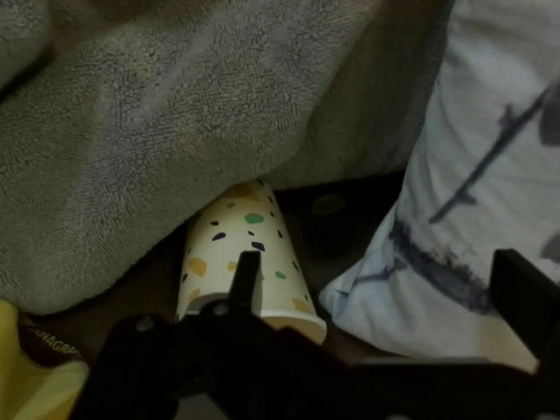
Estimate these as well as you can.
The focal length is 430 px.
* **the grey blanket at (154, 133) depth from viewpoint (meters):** 0.202
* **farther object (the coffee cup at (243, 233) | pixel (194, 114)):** coffee cup at (243, 233)
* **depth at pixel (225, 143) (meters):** 0.210
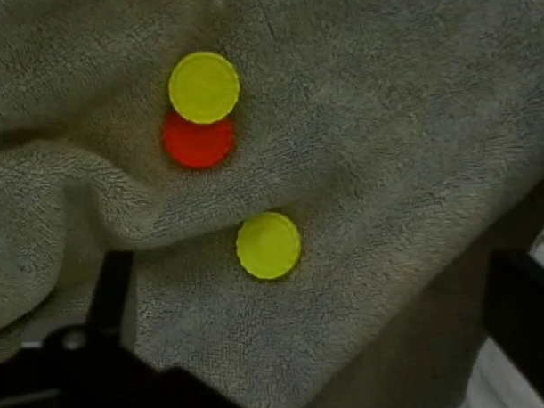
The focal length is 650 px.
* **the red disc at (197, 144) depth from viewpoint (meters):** 0.296
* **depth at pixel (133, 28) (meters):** 0.268
